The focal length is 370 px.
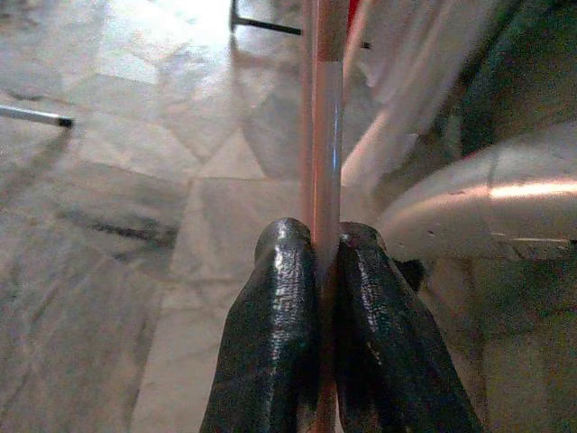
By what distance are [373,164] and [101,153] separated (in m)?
0.63

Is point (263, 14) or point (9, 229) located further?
point (263, 14)

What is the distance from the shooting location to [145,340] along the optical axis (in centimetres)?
70.1

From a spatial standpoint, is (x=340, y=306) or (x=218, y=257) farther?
(x=218, y=257)

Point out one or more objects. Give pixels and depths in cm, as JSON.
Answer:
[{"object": "pink rod", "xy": [325, 134], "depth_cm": 7.5}]

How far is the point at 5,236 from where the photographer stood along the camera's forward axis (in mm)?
751

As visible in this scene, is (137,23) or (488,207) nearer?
(488,207)

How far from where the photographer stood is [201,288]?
0.77 meters

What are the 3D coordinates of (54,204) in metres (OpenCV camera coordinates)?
(-0.522, -0.026, 0.798)

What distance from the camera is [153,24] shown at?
1.08 m

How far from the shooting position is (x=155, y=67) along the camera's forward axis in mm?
1005

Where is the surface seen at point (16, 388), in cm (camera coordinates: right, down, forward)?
(-47.7, 29.8, 63.2)

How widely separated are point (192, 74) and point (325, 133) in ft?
3.45

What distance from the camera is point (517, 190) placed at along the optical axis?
0.978 ft

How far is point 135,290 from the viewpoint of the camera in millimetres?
740

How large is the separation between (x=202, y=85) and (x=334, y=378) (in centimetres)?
104.2

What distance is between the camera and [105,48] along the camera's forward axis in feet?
3.30

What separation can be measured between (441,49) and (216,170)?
542 millimetres
